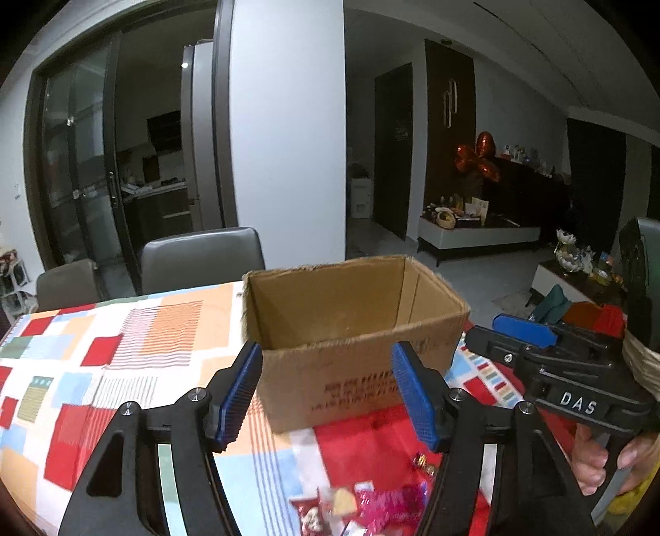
the point at (x=476, y=227) z distance from camera: 218.2 cm
farther from camera (the point at (x=359, y=312) vs the point at (x=120, y=193)): the point at (x=120, y=193)
measured distance the point at (x=359, y=312) to the point at (x=120, y=193): 155.1 cm
estimated 3D distance, the point at (x=484, y=377) to the point at (x=251, y=176): 126.5 cm
the point at (x=489, y=214) vs the point at (x=265, y=387) nearer: the point at (x=265, y=387)
the point at (x=484, y=377) distance from viewpoint: 32.9 cm
the point at (x=251, y=176) distance from lens: 117.8 cm
measured distance the point at (x=265, y=387) to the point at (x=489, y=214): 313.5 cm
